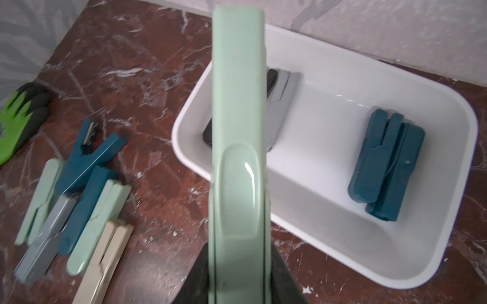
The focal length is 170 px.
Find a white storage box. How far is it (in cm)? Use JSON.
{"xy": [349, 84], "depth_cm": 28.2}
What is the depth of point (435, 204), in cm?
20.6
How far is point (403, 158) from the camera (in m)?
0.242
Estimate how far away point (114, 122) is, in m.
0.355
